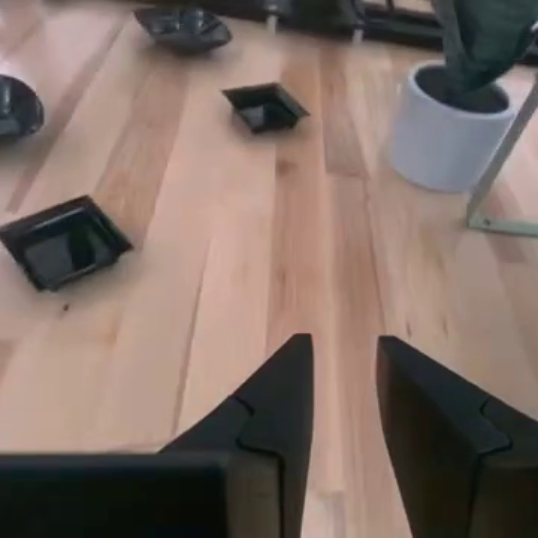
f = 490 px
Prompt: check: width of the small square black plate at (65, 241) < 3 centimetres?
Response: no

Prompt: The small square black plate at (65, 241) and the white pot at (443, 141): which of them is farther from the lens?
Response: the white pot

